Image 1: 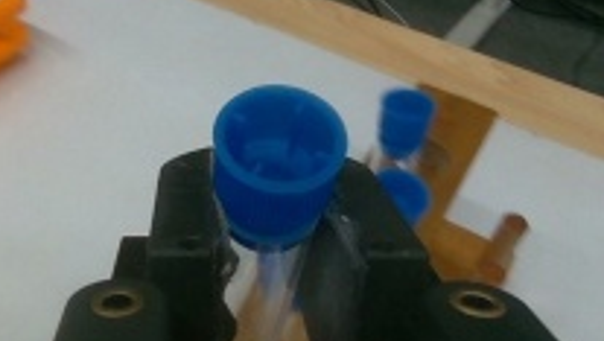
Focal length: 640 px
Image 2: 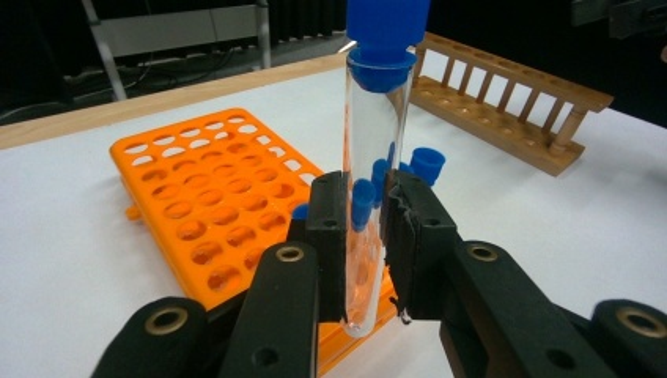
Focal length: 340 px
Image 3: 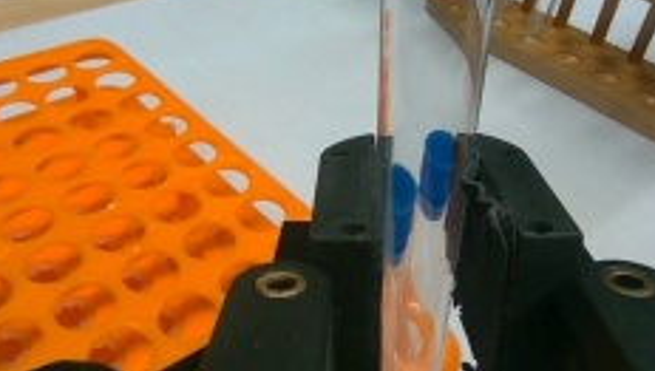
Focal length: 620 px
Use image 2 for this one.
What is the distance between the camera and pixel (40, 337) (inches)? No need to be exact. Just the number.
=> 8
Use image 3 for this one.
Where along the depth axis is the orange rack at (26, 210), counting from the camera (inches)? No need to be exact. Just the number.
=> 9
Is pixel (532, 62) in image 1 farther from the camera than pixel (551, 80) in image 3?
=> yes
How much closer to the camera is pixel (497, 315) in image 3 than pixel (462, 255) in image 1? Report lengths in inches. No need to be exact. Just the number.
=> 9
